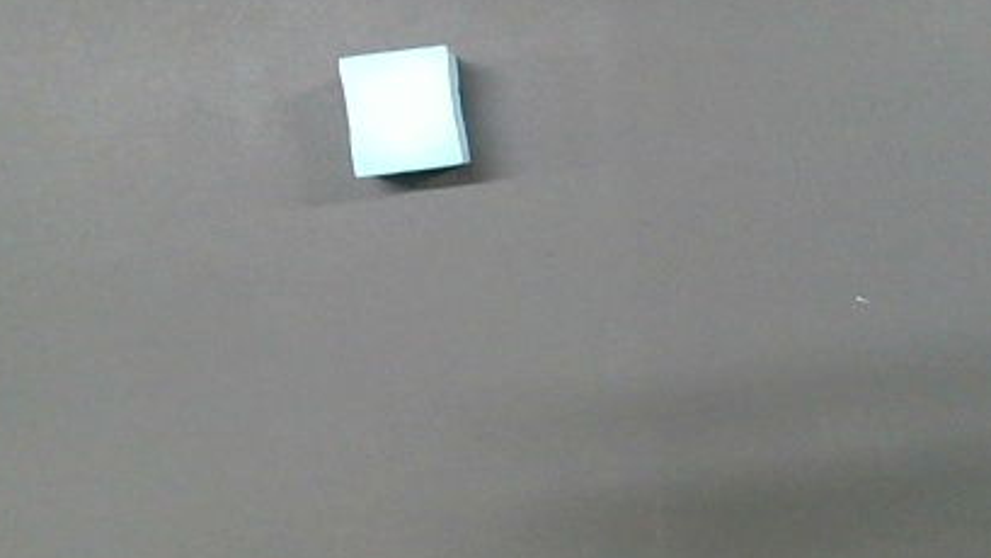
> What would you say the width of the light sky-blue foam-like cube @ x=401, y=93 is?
5.9 centimetres
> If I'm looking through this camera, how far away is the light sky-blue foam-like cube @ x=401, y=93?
50.6 centimetres
